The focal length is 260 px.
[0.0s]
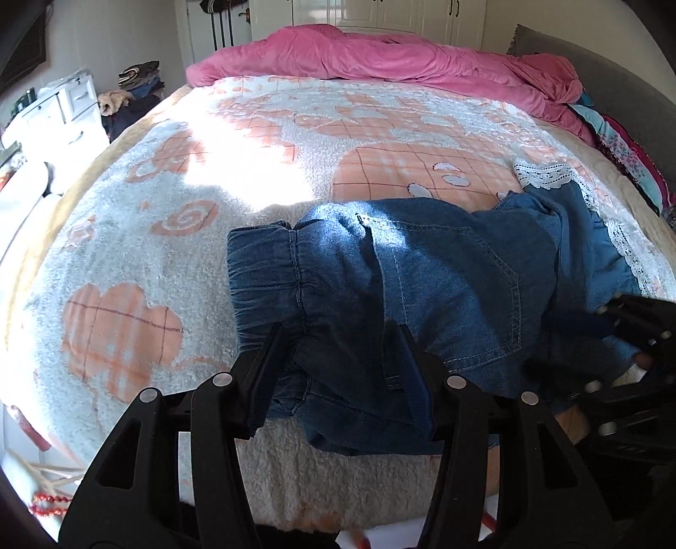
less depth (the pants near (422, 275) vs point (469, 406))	point (469, 406)
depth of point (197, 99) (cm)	46.6
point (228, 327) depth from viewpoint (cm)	15.0
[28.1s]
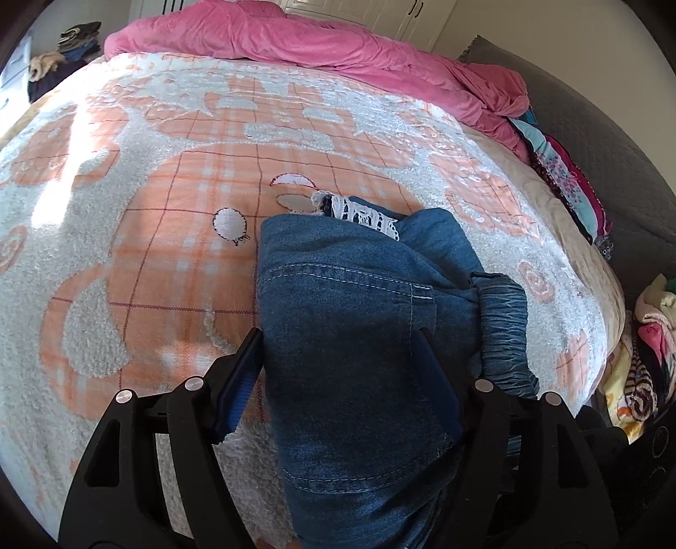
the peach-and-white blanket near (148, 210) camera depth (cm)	15.1
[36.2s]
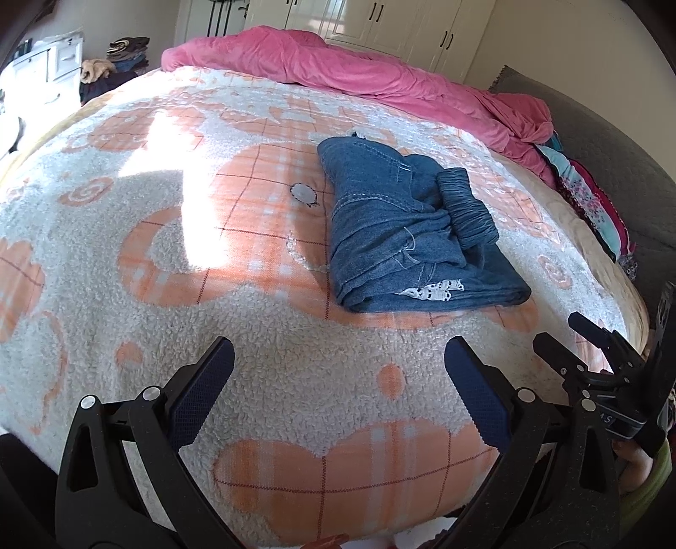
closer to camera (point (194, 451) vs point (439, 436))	point (194, 451)
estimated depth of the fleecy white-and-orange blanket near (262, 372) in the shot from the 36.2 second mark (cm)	12.1
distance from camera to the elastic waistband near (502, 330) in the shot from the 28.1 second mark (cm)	11.6
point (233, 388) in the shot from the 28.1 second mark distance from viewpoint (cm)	7.5
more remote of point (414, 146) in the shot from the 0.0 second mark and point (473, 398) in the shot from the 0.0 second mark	point (414, 146) in the shot from the 0.0 second mark
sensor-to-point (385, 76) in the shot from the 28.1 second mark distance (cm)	58.7
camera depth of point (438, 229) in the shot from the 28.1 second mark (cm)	20.2
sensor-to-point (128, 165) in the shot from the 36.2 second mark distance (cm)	19.4
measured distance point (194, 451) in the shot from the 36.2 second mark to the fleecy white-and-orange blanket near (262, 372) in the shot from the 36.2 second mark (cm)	5.7
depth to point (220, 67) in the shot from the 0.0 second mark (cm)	57.1
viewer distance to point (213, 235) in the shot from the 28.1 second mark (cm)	16.1
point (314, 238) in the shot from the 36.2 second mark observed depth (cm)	19.3
